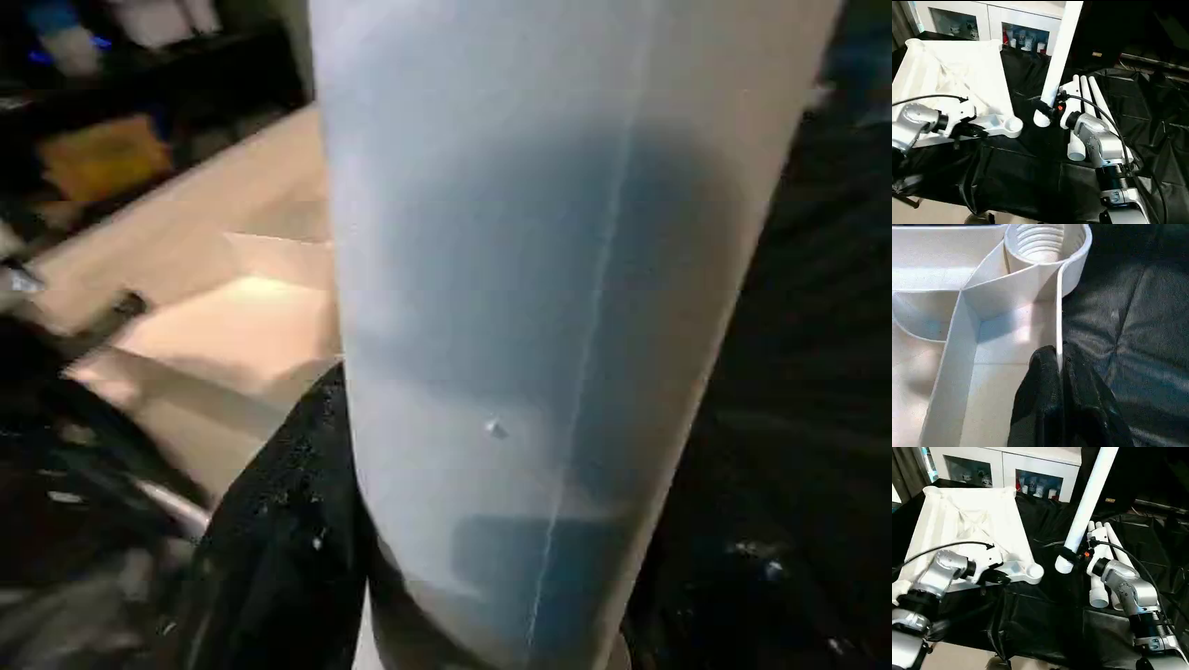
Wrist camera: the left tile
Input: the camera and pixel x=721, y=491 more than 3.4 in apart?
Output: no
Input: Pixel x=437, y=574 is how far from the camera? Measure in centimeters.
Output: 7 cm
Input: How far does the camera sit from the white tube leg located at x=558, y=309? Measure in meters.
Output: 0.05 m
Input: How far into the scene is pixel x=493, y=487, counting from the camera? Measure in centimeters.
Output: 6 cm
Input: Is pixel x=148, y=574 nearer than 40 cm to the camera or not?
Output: yes
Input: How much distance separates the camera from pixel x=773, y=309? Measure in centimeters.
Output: 26 cm
